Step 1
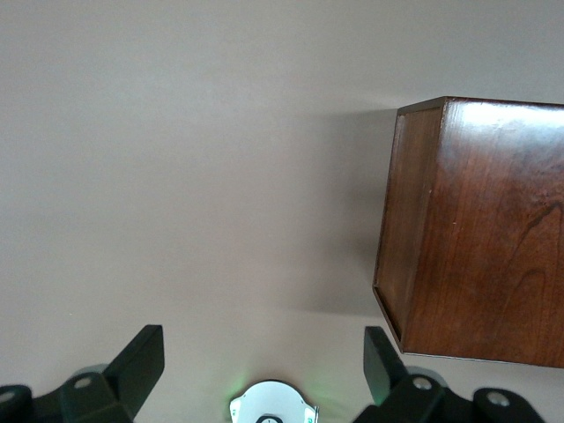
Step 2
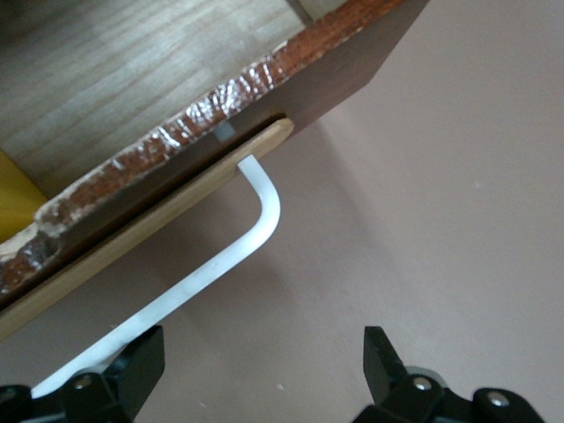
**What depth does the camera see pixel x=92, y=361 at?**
Around 12.1 cm.

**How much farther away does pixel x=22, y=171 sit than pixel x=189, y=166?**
Around 10.0 cm.

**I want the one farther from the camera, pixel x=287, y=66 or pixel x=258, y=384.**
Pixel x=258, y=384.

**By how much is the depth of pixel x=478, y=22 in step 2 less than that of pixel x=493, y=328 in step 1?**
14.6 cm.

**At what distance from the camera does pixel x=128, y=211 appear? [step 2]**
Around 11.6 cm.

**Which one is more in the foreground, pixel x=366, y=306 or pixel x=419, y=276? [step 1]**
Pixel x=419, y=276.

